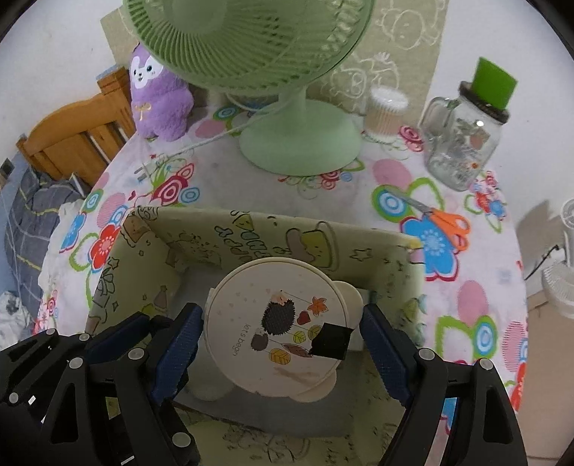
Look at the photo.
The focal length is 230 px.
1. i need the depth for the spot at pixel (398, 337)
I need it in centimeters. Answer in a sentence.
The spot at pixel (398, 337) has a depth from the camera of 8.1 centimetres.
2. i need the depth for the spot at pixel (174, 163)
I need it in centimeters. Answer in a sentence.
The spot at pixel (174, 163) has a depth from the camera of 30.6 centimetres.
3. i need the depth for the round lidded container at (276, 326)
I need it in centimeters. Answer in a sentence.
The round lidded container at (276, 326) has a depth from the camera of 10.4 centimetres.
4. i need the depth for the spot at pixel (231, 156)
I need it in centimeters. Answer in a sentence.
The spot at pixel (231, 156) has a depth from the camera of 30.0 centimetres.
5. i need the depth for the spot at pixel (424, 287)
I need it in centimeters. Answer in a sentence.
The spot at pixel (424, 287) has a depth from the camera of 10.5 centimetres.
6. i need the depth for the spot at pixel (241, 158)
I need it in centimeters. Answer in a sentence.
The spot at pixel (241, 158) has a depth from the camera of 29.6 centimetres.
7. How far apart, point to point, are the spot at pixel (174, 163) and the round lidded container at (276, 326)? I need it in centimeters. Answer in a sentence.
Going straight from the spot at pixel (174, 163) to the round lidded container at (276, 326) covers 29.9 centimetres.
8. distance camera the spot at pixel (220, 122)
I need it in centimeters. Answer in a sentence.
In camera coordinates, the spot at pixel (220, 122) has a depth of 35.1 centimetres.
